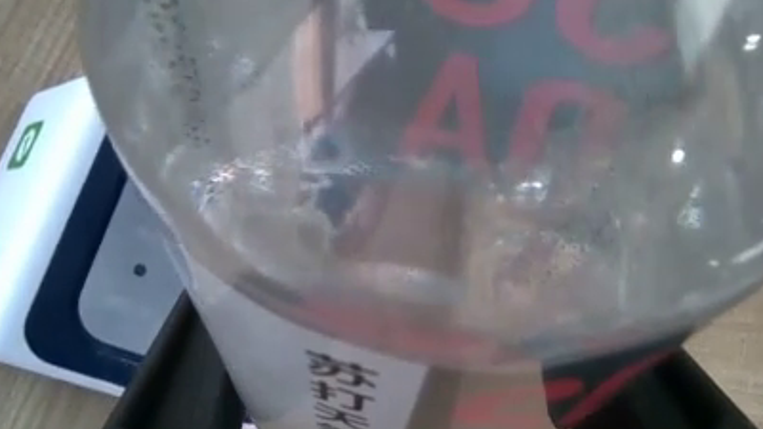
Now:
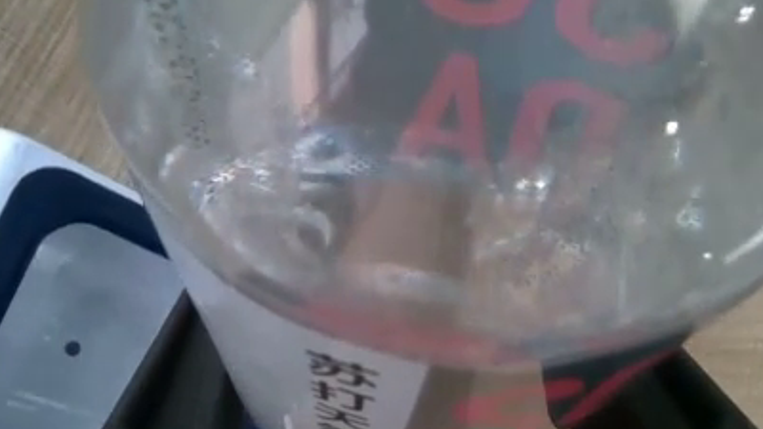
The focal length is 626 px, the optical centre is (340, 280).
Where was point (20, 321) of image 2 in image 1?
[115, 241]
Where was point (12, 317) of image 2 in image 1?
[109, 237]
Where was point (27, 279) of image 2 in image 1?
[119, 206]
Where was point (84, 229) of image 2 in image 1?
hidden
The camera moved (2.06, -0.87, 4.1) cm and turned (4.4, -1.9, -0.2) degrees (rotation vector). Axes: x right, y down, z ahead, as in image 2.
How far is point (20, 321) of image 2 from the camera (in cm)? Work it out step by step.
Match in image 1: (115, 241)
Lens distortion: small
Without the rotation = (115, 241) rotated by (-4.4, 1.9, 0.2) degrees = (139, 289)
Parallax in x = 139 − 20 = 119 px
Pixels from centre = 139 − 340 = -201 px
Depth = (focal length × move right − pixels from centre × move ahead) ÷ parallax = (626 × 2.06 − (-201) × 4.1) ÷ 119 = (1289.56 − (-824.1)) ÷ 119 = 2113.66 ÷ 119 = 17.8 cm
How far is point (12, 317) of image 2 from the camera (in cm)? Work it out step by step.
Match in image 1: (109, 237)
Lens distortion: small
Without the rotation = (109, 237) rotated by (-4.4, 1.9, 0.2) degrees = (133, 285)
Parallax in x = 133 − 12 = 121 px
Pixels from centre = 133 − 340 = -207 px
Depth = (focal length × move right − pixels from centre × move ahead) ÷ parallax = (626 × 2.06 − (-207) × 4.1) ÷ 121 = (1289.56 − (-848.7)) ÷ 121 = 2138.26 ÷ 121 = 17.7 cm
